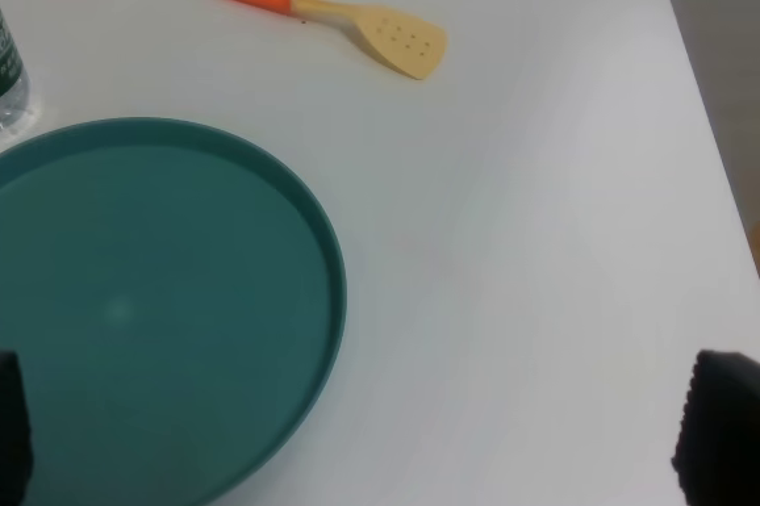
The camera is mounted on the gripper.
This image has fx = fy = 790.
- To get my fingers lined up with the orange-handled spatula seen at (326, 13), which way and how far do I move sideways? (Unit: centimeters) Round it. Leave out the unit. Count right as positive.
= -1
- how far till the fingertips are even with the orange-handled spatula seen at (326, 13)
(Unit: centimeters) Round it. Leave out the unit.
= 44
